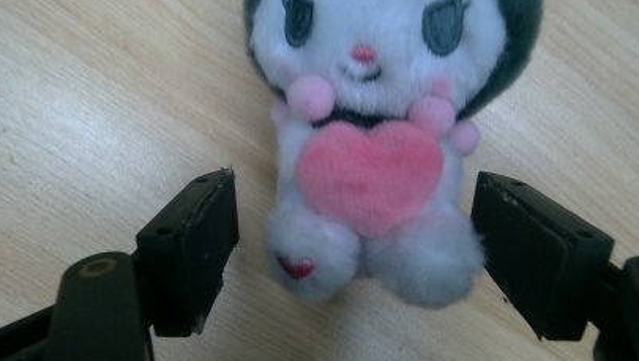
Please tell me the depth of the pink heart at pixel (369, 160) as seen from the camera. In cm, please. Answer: 7 cm
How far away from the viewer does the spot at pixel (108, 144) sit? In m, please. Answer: 0.11 m
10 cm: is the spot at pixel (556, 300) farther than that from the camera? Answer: no
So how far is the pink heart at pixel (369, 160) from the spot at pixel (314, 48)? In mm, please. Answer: 28 mm
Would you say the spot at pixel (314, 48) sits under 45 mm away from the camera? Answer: no
